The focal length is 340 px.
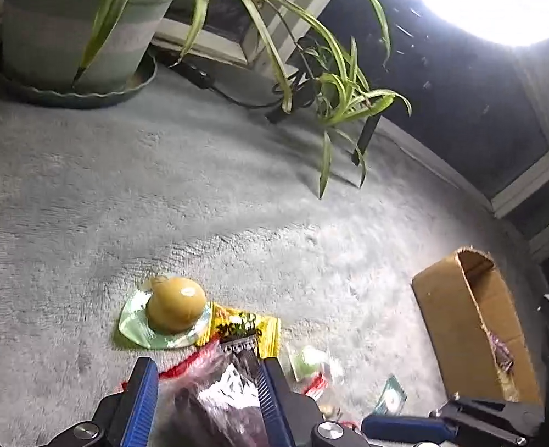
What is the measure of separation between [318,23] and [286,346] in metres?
0.255

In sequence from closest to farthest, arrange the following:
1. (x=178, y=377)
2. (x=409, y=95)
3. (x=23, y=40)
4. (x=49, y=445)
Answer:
(x=49, y=445) < (x=178, y=377) < (x=23, y=40) < (x=409, y=95)

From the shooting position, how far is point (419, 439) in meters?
0.161

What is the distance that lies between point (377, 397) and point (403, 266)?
0.161 m

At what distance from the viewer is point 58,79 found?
19.6 centimetres

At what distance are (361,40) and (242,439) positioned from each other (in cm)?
53.6

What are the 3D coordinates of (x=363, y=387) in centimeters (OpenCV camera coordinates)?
(6.8, 11.2, 21.4)

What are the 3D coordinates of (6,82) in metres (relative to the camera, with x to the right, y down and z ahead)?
(-0.191, -0.120, 0.180)

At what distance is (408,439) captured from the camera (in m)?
0.165

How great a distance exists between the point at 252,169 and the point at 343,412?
0.201 metres

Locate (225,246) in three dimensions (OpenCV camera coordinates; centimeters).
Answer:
(-3.1, 1.4, 21.7)

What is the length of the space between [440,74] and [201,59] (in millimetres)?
433

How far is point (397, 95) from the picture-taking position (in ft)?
1.097

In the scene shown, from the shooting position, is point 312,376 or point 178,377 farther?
point 312,376

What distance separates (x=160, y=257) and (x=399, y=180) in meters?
0.415

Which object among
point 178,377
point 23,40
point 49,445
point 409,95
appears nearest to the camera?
point 49,445

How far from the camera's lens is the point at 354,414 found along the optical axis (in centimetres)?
19.5

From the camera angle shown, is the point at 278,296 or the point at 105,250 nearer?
the point at 105,250

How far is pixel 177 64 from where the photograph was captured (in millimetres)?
327

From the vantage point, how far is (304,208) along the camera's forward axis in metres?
0.294

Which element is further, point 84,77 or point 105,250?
point 84,77

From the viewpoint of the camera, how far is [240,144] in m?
0.299

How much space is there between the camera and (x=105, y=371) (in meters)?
0.129
